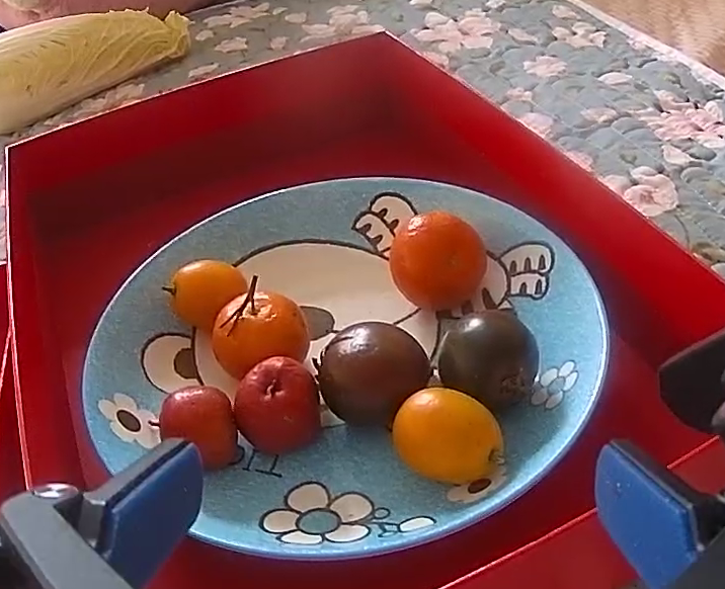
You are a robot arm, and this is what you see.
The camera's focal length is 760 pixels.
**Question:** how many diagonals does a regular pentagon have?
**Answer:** Five

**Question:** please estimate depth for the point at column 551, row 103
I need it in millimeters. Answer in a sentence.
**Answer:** I'd estimate 469 mm.

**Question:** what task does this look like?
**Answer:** Probably picking small round produce off a plate

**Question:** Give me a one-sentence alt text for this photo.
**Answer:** A gripper reaches toward a cartoon plate of small, colorful round produce sitting in a red tray.

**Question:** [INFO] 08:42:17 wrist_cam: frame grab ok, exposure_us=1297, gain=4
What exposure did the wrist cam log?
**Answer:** 1297 µs

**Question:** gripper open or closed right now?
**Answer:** It's open, with a wide gap between the two blue-tipped fingers.

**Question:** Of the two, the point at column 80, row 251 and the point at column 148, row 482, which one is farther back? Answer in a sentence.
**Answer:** That's the point at column 80, row 251.

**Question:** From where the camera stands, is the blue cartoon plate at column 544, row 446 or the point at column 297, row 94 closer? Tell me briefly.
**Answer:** Should be the blue cartoon plate.

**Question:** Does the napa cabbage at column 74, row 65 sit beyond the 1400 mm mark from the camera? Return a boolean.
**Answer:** false

